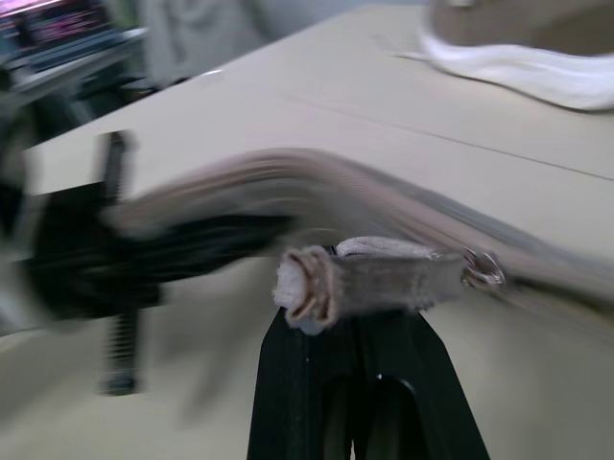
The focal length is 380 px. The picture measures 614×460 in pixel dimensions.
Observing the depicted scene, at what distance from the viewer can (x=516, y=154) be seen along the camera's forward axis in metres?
0.271

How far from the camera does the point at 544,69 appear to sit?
0.317m

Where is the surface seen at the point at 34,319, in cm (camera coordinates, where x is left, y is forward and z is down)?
(10.9, 15.1, 3.6)

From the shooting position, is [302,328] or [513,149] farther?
[513,149]

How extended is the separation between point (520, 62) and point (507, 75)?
0.018 m

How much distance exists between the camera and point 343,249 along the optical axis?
0.076 metres

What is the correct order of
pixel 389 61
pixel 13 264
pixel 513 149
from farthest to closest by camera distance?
pixel 389 61 > pixel 513 149 > pixel 13 264

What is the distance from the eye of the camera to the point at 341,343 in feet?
0.210

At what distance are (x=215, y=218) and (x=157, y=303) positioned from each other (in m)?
0.050

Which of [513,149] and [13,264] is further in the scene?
[513,149]

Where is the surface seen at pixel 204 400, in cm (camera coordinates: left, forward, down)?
(4.6, 17.4, 7.9)

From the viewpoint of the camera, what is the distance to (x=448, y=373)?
2.47 inches

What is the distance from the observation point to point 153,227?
0.510 feet

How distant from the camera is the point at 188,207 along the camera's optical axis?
0.487ft

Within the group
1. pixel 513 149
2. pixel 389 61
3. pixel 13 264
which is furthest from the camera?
pixel 389 61

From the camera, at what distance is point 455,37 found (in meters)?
0.394

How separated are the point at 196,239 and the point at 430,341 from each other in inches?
4.41

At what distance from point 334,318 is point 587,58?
339 millimetres

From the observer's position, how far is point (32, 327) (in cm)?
15.4

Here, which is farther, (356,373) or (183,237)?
(183,237)

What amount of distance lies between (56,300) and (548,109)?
35.7cm

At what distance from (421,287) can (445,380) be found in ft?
0.056

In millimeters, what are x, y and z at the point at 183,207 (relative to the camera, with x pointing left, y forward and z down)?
(47, 149, -9)
